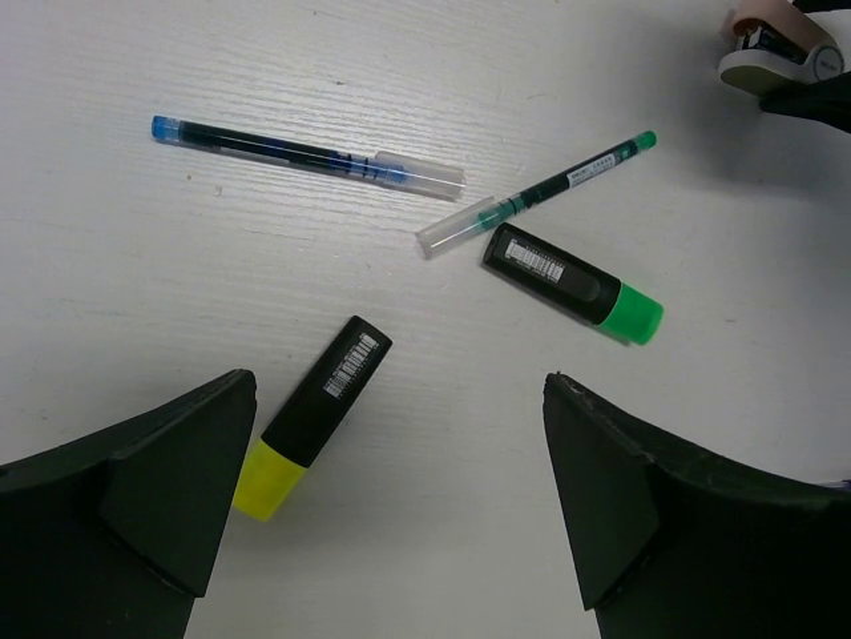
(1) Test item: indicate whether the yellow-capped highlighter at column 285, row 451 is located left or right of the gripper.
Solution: left
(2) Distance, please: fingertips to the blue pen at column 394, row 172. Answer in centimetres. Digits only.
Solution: 13.0
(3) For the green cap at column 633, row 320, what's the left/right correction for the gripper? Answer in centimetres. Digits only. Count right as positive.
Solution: +12.2
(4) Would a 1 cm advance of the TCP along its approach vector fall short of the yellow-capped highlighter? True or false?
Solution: true
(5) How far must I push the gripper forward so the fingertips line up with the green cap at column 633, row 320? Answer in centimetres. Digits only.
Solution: 9.9
